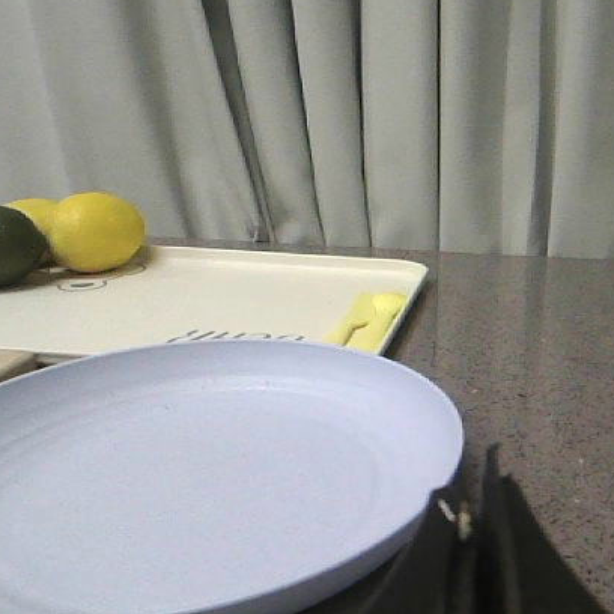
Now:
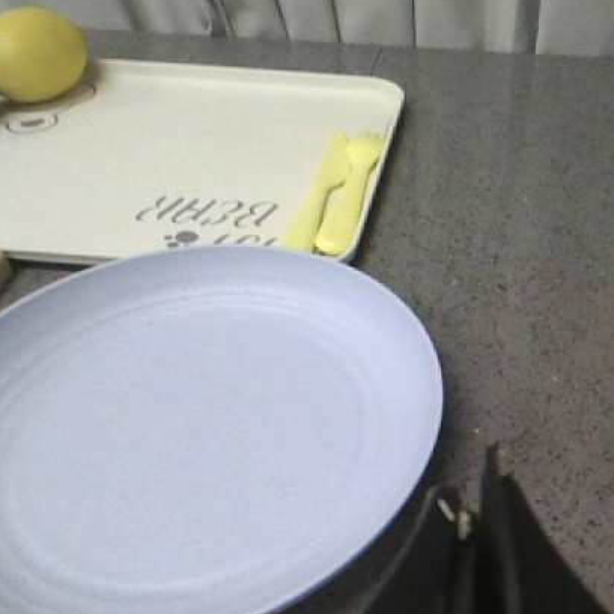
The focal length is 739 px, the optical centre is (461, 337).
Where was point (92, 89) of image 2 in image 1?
[142, 267]
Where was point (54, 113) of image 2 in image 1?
[104, 280]
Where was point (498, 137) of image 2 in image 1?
[515, 302]
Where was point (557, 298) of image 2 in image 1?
[579, 404]
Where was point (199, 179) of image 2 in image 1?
[230, 320]
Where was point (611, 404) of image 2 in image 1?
out of view
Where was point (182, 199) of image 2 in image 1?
[213, 332]
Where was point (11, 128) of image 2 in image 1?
[62, 288]
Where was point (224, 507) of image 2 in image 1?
[219, 551]
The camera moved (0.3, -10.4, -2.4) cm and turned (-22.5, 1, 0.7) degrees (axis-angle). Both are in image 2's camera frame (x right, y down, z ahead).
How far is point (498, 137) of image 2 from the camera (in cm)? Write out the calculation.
Same point in image 1: (515, 302)
Lens distortion: small
Corrected for the turn = (515, 302) rotated by (22.5, -1, -0.7) degrees = (504, -11)
Shift in y = -11 − 137 = -148 px
Pixels from centre = -11 − 337 = -348 px
Depth = (focal length × move down − pixels from centre × move ahead) / shift = (739 × (-10.4) − (-348) × (-2.4)) / (-148) = (-7685.6 − 835.2) / (-148) = -8520.8 / (-148) = 57.6 cm
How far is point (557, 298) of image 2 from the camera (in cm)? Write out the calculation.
Same point in image 1: (579, 404)
Lens distortion: small
Corrected for the turn = (579, 404) rotated by (22.5, -1, -0.7) degrees = (569, 105)
Shift in y = 105 − 298 = -193 px
Pixels from centre = 105 − 337 = -232 px
Depth = (focal length × move down − pixels from centre × move ahead) / shift = (739 × (-10.4) − (-232) × (-2.4)) / (-193) = (-7685.6 − 556.8) / (-193) = -8242.4 / (-193) = 42.7 cm
